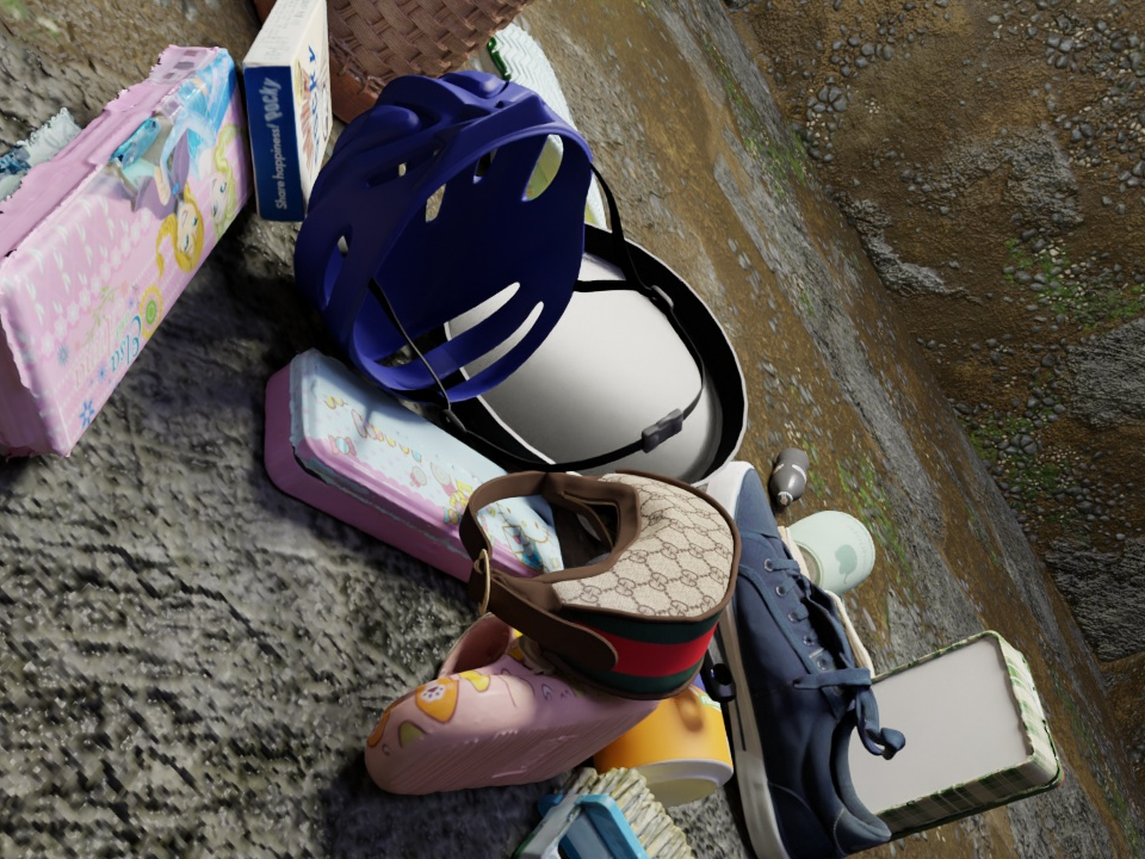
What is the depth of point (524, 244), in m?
0.474
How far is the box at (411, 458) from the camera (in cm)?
59.7
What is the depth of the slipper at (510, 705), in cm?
54.2
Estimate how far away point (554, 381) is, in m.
0.680
